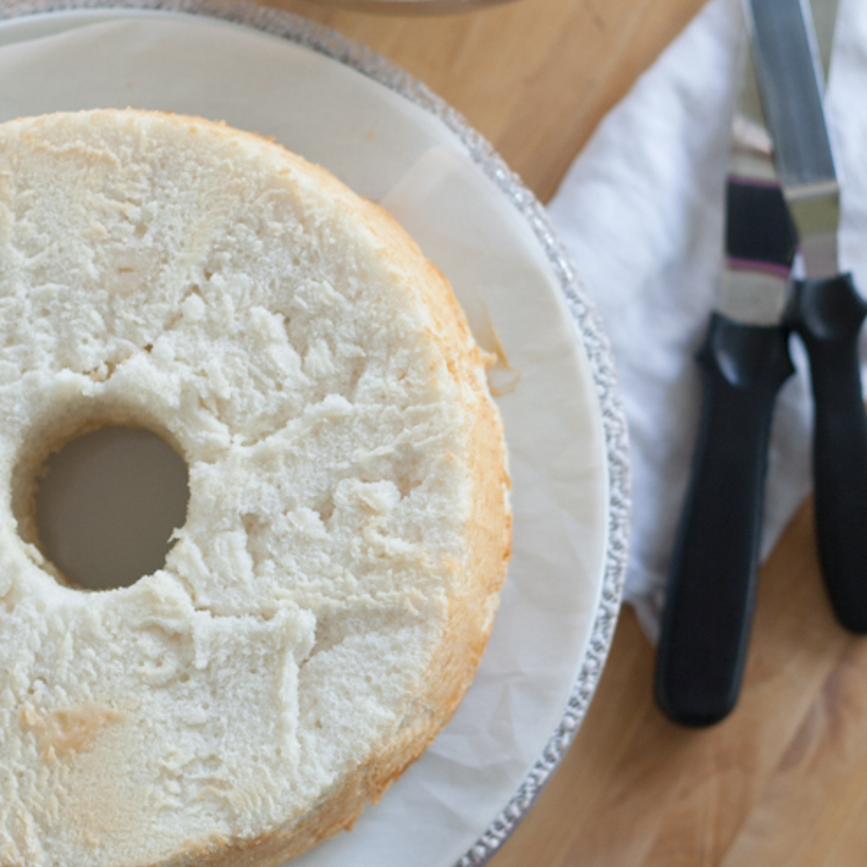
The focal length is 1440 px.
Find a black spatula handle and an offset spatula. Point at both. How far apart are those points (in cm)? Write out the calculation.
Black spatula handle: pixel (720, 523), depth ≈ 46.4 cm
Offset spatula: pixel (823, 298), depth ≈ 46.2 cm
Offset across the image ≈ 8.0 cm
Depth offset = 46.4 - 46.2 = 0.2 cm
Total distance = √(offset across the image² + depth offset²) = √(8.0² + 0.2²) = 8.0 cm
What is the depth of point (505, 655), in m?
0.42
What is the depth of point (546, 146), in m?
0.48
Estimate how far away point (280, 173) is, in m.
0.38
